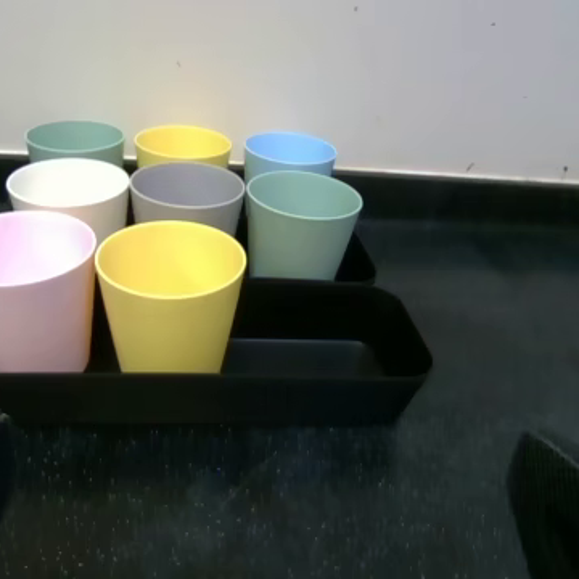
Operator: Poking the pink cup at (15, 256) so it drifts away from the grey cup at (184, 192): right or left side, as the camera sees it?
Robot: right
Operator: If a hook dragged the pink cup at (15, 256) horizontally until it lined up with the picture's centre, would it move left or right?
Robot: right
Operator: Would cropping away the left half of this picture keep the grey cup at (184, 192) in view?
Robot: no
